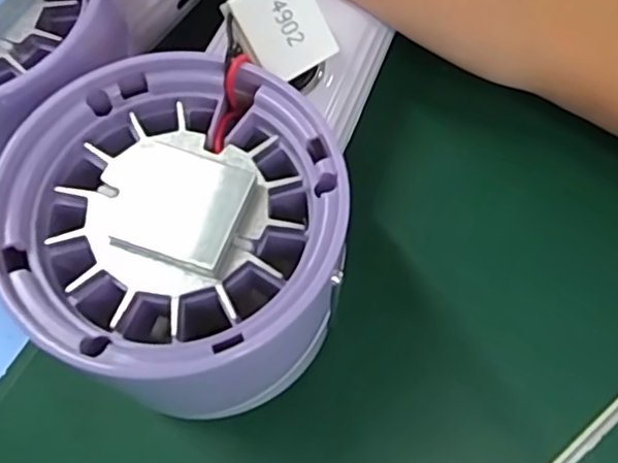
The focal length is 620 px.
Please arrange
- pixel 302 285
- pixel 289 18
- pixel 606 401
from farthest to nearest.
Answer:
pixel 606 401 → pixel 289 18 → pixel 302 285

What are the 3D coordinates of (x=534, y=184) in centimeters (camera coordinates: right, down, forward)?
(6.9, -1.4, 18.3)

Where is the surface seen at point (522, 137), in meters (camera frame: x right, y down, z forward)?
(0.067, -0.029, 0.187)

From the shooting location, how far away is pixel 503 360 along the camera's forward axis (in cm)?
16.8

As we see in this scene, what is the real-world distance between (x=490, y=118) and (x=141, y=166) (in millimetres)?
113

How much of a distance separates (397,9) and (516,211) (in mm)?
73

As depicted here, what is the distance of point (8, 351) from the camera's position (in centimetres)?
17.5

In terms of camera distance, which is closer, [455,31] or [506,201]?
[455,31]

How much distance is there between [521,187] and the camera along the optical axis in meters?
0.184

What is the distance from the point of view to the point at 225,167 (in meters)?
0.124

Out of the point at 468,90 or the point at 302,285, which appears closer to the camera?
the point at 302,285

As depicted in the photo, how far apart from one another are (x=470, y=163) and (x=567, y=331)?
0.187ft

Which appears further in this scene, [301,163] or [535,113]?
[535,113]

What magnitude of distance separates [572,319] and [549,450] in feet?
0.117

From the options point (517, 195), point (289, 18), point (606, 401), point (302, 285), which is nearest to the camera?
point (302, 285)

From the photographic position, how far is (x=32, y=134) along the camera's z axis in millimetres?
121

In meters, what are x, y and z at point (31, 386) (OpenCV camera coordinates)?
(-0.072, 0.040, 0.172)

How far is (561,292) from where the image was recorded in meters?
0.173

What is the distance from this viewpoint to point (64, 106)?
0.405 feet

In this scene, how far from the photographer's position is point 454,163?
18.9 cm

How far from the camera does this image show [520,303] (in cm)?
17.4

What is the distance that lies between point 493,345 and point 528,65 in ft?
0.251
